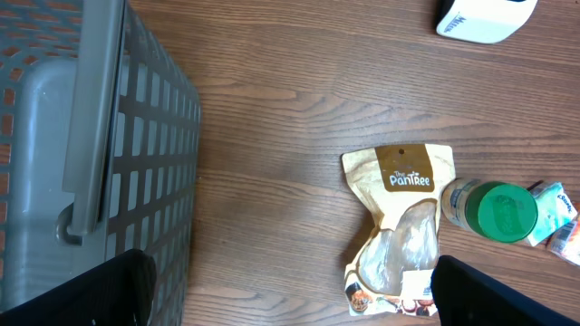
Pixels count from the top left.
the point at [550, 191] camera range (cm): 37.5
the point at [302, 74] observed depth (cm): 40.4
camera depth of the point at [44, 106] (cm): 39.2
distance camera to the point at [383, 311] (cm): 37.8
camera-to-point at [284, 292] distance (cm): 41.2
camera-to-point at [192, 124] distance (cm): 34.9
